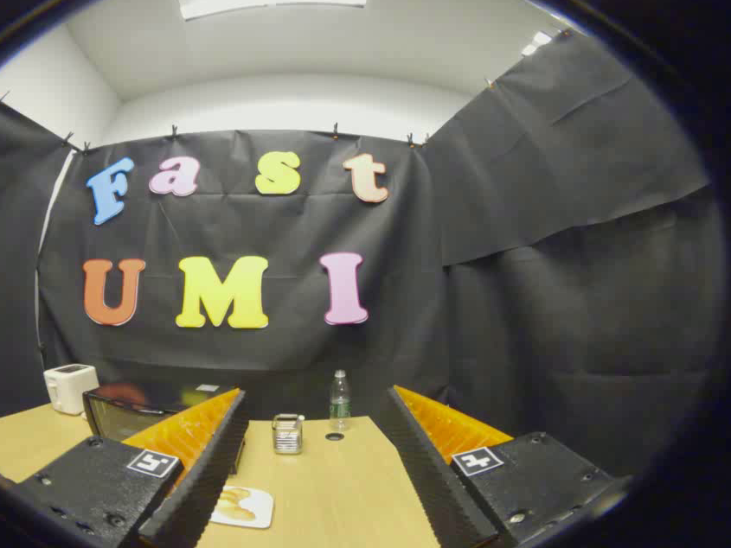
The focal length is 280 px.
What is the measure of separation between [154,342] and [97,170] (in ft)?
3.53

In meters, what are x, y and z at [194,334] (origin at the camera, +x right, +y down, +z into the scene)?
(-0.623, 0.252, 0.860)

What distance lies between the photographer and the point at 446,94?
1.68m

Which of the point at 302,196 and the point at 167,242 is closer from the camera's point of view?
the point at 167,242

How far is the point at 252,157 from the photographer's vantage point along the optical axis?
1.12 metres

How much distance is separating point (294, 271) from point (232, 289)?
0.833ft

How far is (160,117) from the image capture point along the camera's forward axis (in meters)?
1.07

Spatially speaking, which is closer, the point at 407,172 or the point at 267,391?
the point at 267,391

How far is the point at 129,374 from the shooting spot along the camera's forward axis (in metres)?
0.71

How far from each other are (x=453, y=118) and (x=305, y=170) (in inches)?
30.54

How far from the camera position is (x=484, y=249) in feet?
3.17

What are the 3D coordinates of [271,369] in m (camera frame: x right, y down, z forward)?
(-0.336, 0.401, 0.924)

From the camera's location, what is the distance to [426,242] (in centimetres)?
120.8

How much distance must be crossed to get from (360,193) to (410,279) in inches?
19.13

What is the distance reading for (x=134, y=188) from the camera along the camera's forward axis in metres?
0.89

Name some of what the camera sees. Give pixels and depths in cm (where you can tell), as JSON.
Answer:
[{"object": "small metal holder", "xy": [287, 433], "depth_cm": 59.0}, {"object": "water bottle", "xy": [341, 400]}, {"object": "oven", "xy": [120, 413], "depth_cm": 34.5}, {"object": "small dark disc", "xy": [334, 436], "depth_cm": 70.0}]

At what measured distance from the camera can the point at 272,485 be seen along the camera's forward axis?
15.90 inches

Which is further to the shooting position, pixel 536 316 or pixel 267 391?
pixel 267 391
